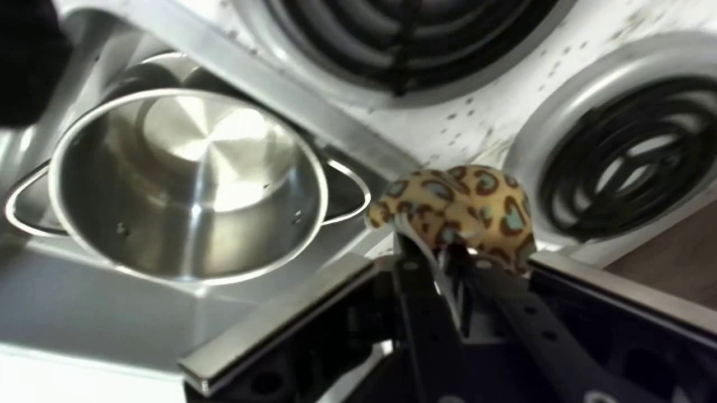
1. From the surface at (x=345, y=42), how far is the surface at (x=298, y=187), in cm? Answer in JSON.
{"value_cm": 11.1}
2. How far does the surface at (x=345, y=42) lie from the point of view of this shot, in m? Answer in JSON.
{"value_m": 0.153}
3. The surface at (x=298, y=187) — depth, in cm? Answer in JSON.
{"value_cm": 24.7}
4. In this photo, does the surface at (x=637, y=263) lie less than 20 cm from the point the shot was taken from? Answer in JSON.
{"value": false}
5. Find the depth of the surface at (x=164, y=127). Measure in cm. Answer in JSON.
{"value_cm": 22.9}
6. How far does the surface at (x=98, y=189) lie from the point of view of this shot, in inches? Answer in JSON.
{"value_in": 8.8}
